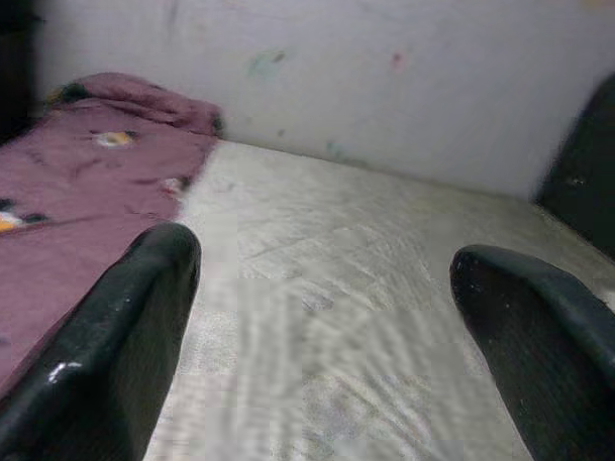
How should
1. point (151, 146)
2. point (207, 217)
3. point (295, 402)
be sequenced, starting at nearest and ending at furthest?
point (295, 402) → point (207, 217) → point (151, 146)

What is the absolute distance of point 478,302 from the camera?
92mm

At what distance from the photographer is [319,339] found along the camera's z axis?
25.59 inches

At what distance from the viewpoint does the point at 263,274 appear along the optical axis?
0.766 m

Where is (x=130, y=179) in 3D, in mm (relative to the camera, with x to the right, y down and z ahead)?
(-399, -116, 920)

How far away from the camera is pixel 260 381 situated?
55.1cm

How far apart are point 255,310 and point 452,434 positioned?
33.7cm

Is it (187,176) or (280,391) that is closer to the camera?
(280,391)

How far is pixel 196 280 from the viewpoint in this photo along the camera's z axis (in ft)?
0.339

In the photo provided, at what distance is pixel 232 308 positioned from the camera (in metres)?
0.665

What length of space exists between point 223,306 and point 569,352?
0.635m

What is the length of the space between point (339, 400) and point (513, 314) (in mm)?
521

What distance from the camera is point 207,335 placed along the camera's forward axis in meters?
0.601

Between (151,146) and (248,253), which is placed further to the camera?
(151,146)

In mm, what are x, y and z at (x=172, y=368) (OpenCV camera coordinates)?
(-29, 30, 88)

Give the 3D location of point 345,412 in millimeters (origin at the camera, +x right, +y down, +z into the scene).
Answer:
(50, 239, 539)

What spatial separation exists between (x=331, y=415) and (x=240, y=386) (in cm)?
12.4

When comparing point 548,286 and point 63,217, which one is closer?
point 548,286

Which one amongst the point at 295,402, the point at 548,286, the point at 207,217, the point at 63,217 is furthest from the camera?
the point at 207,217

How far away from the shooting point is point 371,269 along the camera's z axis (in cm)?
87.2

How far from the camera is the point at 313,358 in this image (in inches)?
24.10

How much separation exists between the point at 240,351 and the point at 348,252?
0.397 m

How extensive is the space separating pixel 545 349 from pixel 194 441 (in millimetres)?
475
